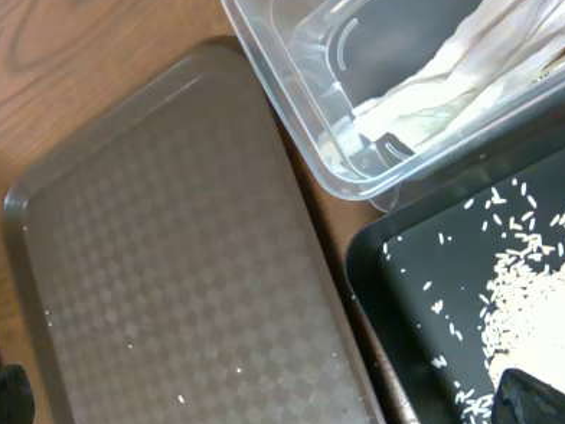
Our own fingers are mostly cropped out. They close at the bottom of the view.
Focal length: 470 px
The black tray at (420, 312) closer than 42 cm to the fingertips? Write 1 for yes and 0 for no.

1

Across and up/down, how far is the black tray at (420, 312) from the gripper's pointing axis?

right by 9.5 cm, down by 8.3 cm

